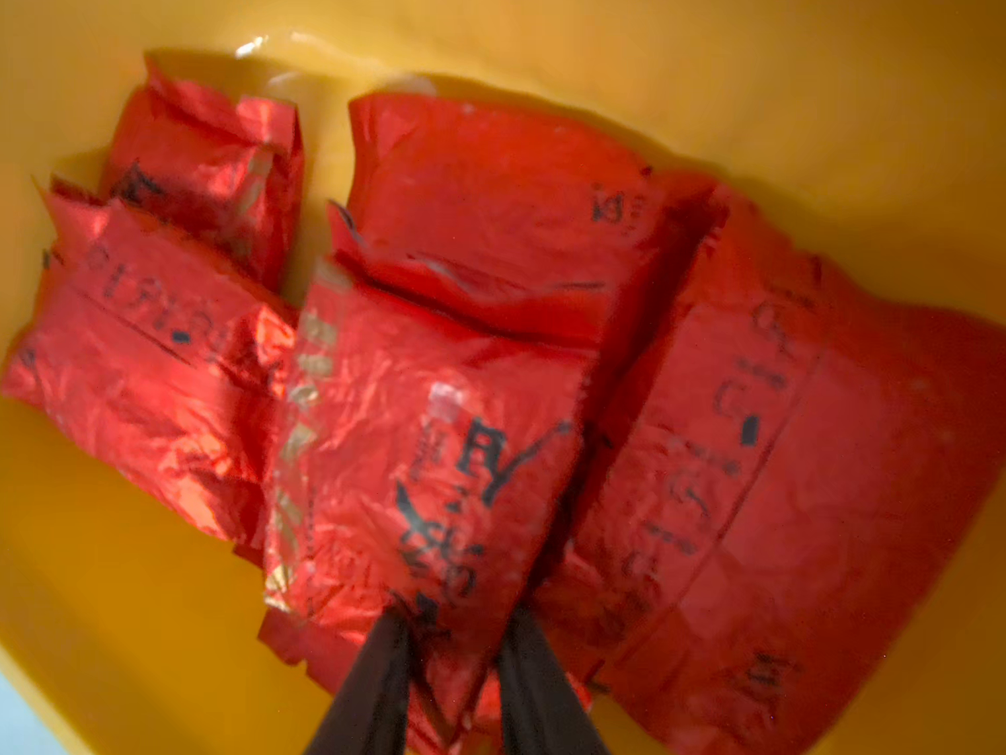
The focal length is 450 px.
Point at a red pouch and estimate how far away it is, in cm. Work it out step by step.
Location: (203, 163)
Edge pixels: (112, 143), (300, 203)
Size in the image = √((300 − 112)² + (203 − 143)²) = 197 px
Real size ≈ 5.3 cm
Distance from the camera = focal length × real size / size in the image = 450 × 5.3 / 197 = 12.1 cm
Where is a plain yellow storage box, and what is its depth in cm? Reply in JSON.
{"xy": [895, 119], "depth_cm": 7.8}
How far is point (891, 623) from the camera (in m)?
0.079
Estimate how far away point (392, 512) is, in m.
0.077
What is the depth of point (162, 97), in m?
0.124
